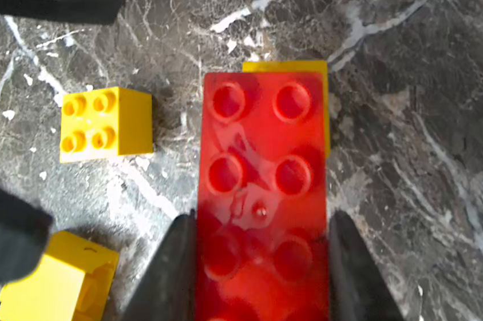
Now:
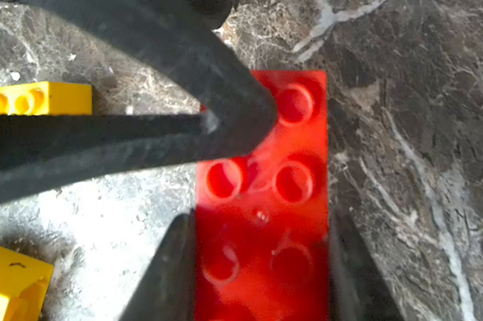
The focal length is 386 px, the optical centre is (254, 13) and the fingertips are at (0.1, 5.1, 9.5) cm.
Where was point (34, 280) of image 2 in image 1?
[104, 263]
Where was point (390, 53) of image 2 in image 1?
[419, 61]
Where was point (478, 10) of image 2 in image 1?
out of view
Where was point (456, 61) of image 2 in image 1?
out of view
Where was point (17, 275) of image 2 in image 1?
[90, 257]
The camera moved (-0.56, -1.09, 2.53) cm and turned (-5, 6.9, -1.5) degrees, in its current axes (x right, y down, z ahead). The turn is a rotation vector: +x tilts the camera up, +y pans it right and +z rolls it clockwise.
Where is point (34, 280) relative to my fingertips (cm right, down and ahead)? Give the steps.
Same point in image 1: (104, 263)
Lens distortion: small
Corrected for the turn = (104, 263) rotated by (5, -6.9, 1.5) degrees = (51, 225)
Disparity in y = 225 − 280 = -55 px
Pixels from centre = 225 − 13 = 212 px
Depth = (focal length × move down − pixels from centre × move ahead) ÷ disparity = (386 × (-1.09) − 212 × 2.53) ÷ (-55) = (-420.74 − 536.36) ÷ (-55) = -957.1 ÷ (-55) = 17.4 cm
Right of the camera ≈ -9.9 cm
Down from the camera ≈ 11.3 cm
From the fingertips = (right, down, depth) − fingertips = (-9.9, 11.3, 17.4) − (0.1, 5.1, 9.5) = (-10.0, 6.2, 7.9) cm
Would the fingertips close on that exact spot? no
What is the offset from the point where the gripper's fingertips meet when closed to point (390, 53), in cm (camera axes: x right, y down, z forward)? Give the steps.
Same point in image 1: (419, 61)
Lens distortion: small
Corrected for the turn = (419, 61) rotated by (5, -6.9, 1.5) degrees = (365, 29)
Disparity in x = 365 − 390 = -25 px
Pixels from centre = 365 − 254 = 111 px
Depth = (focal length × move right − pixels from centre × move ahead) ÷ disparity = (386 × (-0.56) − 111 × 2.53) ÷ (-25) = (-216.16 − 280.83) ÷ (-25) = -496.99 ÷ (-25) = 19.9 cm
Right of the camera ≈ 7.0 cm
Down from the camera ≈ 1.9 cm
From the fingertips = (right, down, depth) − fingertips = (7.0, 1.9, 19.9) − (0.1, 5.1, 9.5) = (6.9, -3.2, 10.4) cm
Would the fingertips close on that exact spot? no
